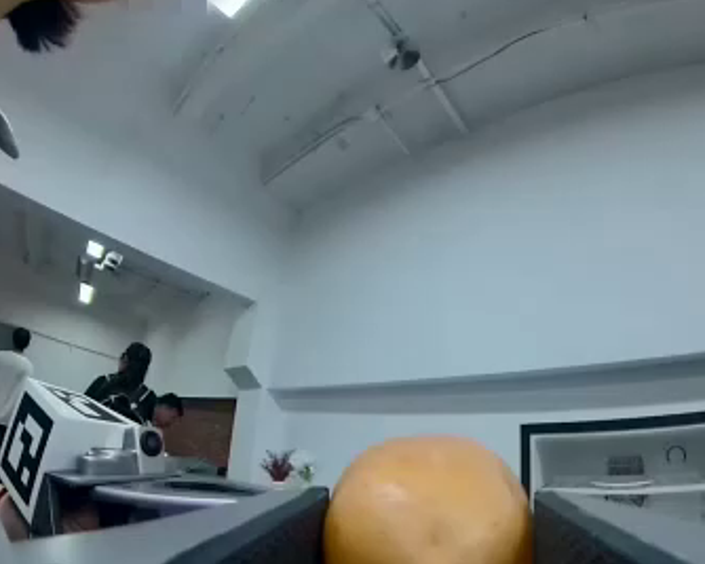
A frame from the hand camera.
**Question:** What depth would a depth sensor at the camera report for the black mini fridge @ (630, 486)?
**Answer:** roughly 0.37m

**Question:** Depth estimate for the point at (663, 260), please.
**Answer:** roughly 0.94m

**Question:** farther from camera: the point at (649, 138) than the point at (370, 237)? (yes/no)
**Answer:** no

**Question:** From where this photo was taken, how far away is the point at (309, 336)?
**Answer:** roughly 2.29m

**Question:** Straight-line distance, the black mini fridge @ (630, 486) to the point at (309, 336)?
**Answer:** roughly 2.09m

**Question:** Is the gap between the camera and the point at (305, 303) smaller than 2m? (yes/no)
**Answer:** no

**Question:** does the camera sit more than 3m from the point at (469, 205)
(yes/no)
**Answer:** no

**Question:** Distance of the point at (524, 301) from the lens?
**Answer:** roughly 1.32m

